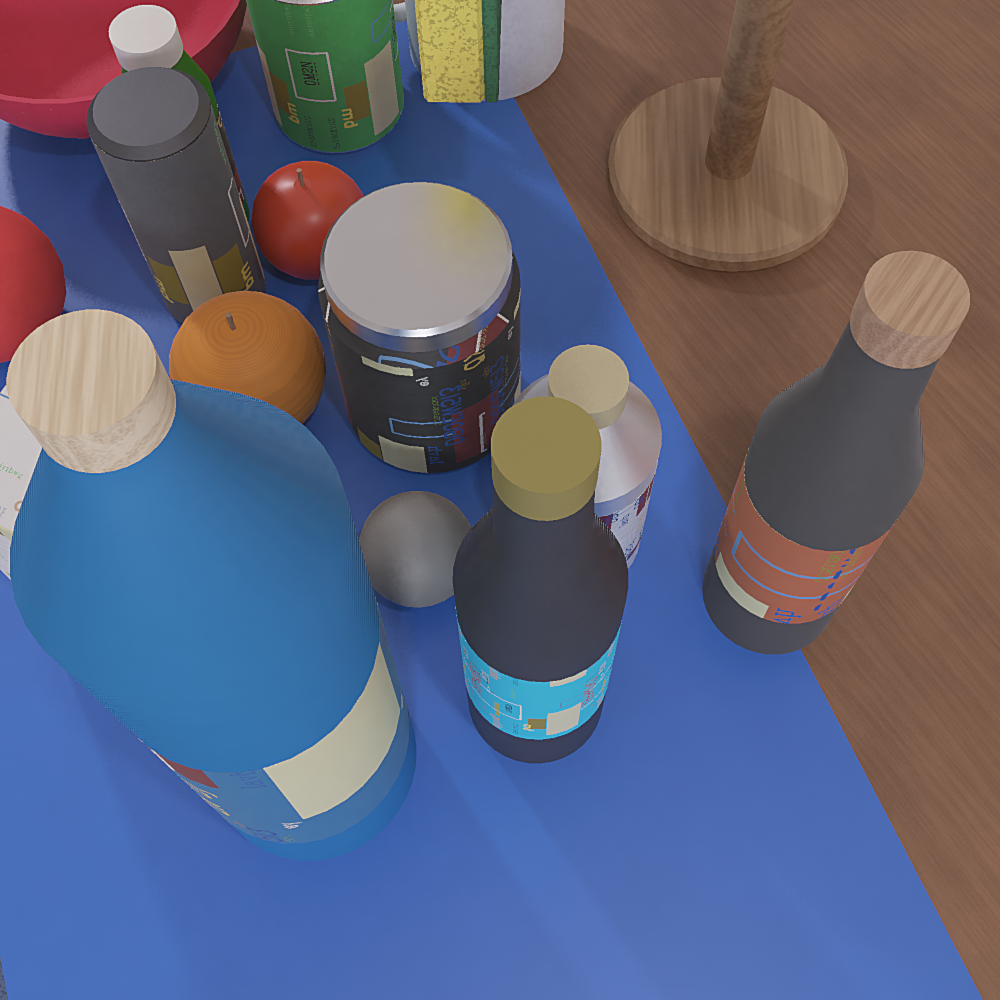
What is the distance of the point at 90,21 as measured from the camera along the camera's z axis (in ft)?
2.34

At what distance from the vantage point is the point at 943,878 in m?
0.49

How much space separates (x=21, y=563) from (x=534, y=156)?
1.474 ft

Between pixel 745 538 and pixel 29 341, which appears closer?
pixel 29 341

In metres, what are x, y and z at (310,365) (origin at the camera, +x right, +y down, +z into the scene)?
(-0.087, -0.062, 0.553)

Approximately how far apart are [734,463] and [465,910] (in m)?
0.24

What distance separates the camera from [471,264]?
1.610ft

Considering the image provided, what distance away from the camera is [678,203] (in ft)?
2.09

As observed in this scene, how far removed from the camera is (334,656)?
0.33m

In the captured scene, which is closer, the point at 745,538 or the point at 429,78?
the point at 745,538

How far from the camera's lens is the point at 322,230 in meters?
0.59

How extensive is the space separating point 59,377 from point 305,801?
21.3 cm

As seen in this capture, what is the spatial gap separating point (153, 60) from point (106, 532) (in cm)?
34.6

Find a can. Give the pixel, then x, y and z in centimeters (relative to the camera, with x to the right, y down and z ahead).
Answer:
[175,186], at (-14.1, -13.6, 52.0)

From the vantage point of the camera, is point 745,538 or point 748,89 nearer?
point 745,538

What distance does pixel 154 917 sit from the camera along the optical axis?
492 millimetres

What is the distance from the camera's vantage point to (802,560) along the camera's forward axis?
44.6 cm

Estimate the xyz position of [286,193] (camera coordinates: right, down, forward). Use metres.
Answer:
(-0.105, -0.151, 0.590)
